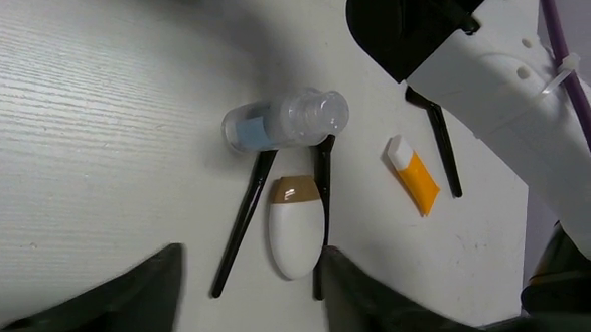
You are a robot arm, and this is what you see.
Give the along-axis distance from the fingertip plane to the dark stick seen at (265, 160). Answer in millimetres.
Roughly 181 mm.
